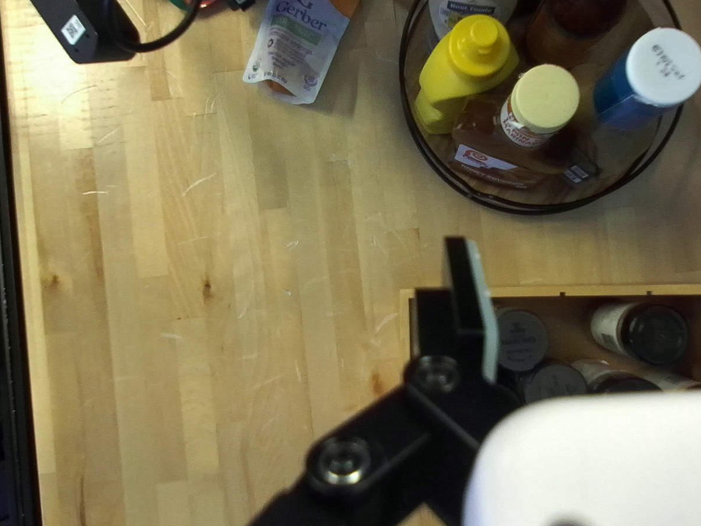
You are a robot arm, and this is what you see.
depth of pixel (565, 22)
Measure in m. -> 0.424
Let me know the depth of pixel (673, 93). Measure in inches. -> 12.0
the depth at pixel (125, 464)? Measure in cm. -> 56.0
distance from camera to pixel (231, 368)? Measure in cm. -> 55.6
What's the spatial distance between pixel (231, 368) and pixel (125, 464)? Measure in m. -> 0.123
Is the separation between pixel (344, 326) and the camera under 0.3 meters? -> Nope
